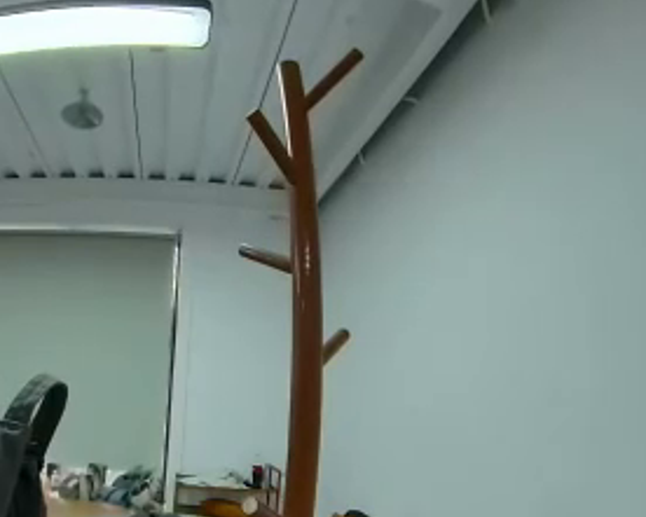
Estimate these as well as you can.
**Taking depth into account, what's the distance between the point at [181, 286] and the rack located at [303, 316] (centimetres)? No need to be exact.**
229 cm

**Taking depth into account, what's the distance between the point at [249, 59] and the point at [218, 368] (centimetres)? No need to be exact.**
192 cm

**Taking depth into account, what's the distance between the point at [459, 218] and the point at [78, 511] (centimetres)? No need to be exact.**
259 cm

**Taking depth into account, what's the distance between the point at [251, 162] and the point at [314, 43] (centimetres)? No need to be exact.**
103 cm

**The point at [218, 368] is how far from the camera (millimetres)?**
2337 mm

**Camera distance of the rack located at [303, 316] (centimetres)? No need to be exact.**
38 cm

